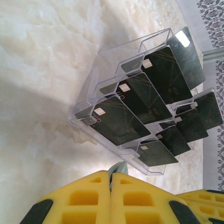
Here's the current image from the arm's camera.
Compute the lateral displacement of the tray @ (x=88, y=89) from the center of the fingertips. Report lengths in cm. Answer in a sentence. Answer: The lateral move that lines the hand up with the tray @ (x=88, y=89) is 2.5 centimeters to the left.
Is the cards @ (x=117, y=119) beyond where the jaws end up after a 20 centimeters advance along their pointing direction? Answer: No
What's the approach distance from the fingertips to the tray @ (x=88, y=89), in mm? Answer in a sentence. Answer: For the fingertips to be even with the tray @ (x=88, y=89), the arm must advance 129 millimeters.
